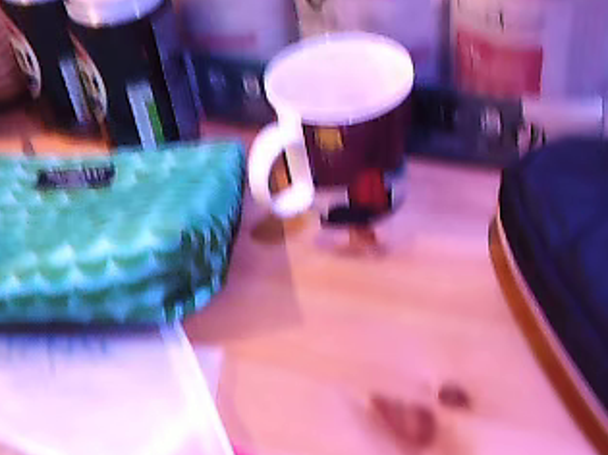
**how wide the mug is?**
74 millimetres.

**Depth estimate for the mug, please.**
478 millimetres.

